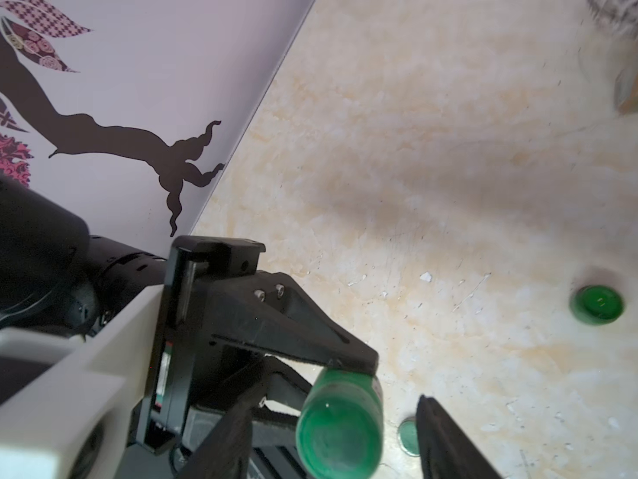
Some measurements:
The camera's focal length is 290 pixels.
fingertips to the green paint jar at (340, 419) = 0.01 meters.
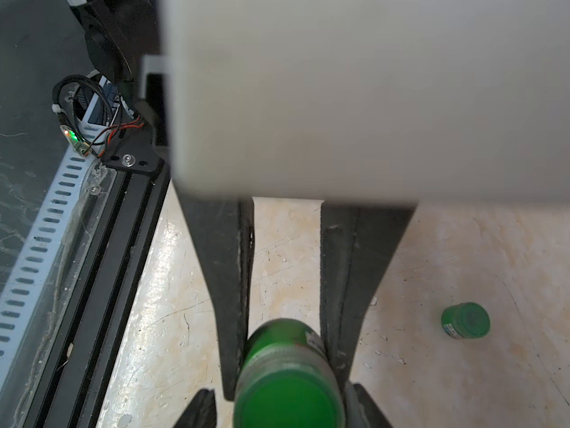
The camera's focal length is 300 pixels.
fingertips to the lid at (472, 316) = 0.30 meters.
